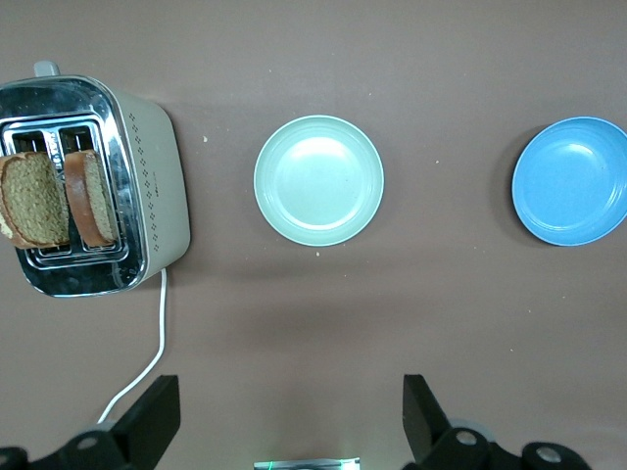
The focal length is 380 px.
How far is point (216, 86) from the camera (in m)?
0.578
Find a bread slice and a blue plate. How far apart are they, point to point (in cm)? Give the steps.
Bread slice: pixel (33, 206), depth: about 41.3 cm
Blue plate: pixel (569, 185), depth: about 59.9 cm
Offset in the image plane: about 71.5 cm
Depth offset = 59.9 - 41.3 = 18.6 cm
Straight-line distance = sqrt(offset in the image plane^2 + depth offset^2) = sqrt(71.5^2 + 18.6^2) = 73.9 cm
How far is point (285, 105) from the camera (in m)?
0.583
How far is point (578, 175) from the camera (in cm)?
59.6
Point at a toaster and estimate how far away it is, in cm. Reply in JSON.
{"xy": [57, 115], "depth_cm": 40.8}
